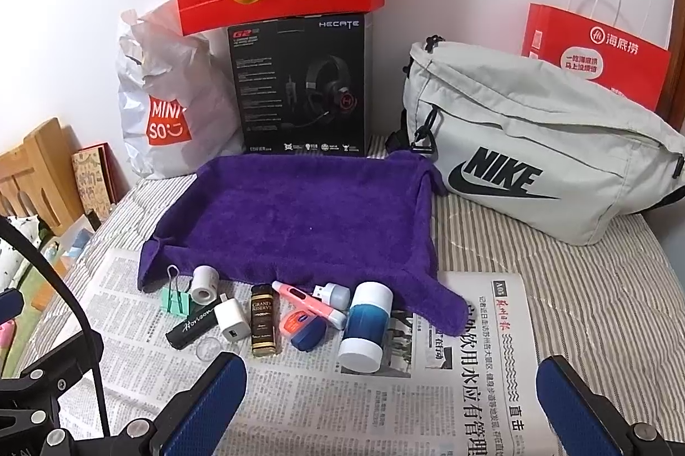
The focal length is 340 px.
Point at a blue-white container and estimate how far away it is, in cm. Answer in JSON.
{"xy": [361, 352], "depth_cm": 26.0}
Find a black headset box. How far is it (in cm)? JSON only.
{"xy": [300, 69], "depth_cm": 43.4}
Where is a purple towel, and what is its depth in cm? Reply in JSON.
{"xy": [306, 222], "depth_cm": 41.3}
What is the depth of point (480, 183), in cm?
41.5
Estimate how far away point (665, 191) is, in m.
0.339
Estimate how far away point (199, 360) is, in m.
0.278
